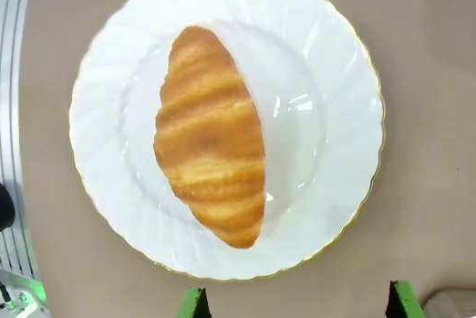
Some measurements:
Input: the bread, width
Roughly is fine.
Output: 66 mm
